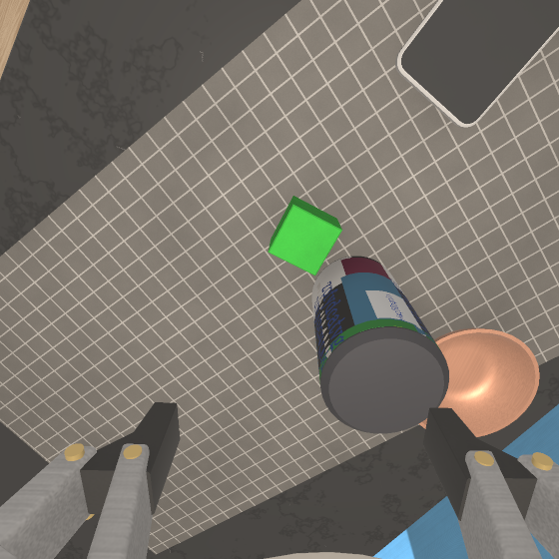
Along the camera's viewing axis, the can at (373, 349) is eight inches out.
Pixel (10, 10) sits thirty-six inches from the camera.
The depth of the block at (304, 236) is ten inches.
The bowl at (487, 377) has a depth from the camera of thirteen inches.
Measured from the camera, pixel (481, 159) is eleven inches away.
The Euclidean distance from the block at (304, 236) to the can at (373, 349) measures four inches.
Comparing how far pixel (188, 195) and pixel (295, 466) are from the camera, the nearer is pixel (188, 195).
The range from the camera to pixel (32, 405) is fourteen inches.
